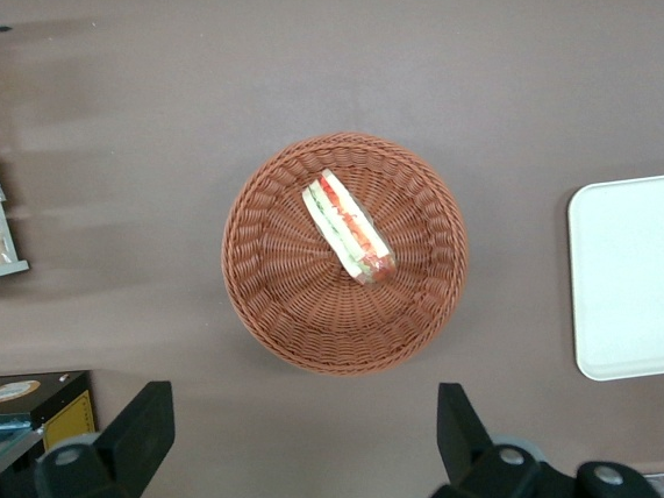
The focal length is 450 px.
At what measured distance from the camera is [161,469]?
0.645 meters

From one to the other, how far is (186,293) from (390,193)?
300 mm

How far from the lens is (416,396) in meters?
0.618

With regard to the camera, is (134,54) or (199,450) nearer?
(134,54)

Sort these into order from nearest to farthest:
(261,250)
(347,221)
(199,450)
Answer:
(347,221) < (261,250) < (199,450)

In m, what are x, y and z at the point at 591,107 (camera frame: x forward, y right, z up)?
(0.556, 0.327, 0.178)

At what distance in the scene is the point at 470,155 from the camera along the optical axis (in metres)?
0.569

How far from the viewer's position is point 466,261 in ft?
1.751

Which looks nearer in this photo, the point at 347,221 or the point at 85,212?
the point at 347,221

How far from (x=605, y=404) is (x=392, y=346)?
1.041 feet

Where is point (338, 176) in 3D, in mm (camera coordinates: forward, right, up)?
(567, 9, 91)

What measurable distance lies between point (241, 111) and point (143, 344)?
34.0cm

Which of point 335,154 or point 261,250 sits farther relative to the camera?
point 261,250

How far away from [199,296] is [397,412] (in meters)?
0.313

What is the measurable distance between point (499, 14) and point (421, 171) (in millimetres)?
226

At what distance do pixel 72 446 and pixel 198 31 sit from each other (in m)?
0.560

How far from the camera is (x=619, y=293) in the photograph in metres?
0.587

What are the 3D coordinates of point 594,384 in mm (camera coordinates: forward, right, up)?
(607, 360, -186)

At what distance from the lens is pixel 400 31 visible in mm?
551

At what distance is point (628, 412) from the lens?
2.006ft

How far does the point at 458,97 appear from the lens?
55.9cm

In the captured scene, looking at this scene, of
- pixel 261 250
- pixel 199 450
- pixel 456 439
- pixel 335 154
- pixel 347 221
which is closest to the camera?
pixel 456 439

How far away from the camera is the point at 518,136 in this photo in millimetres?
564
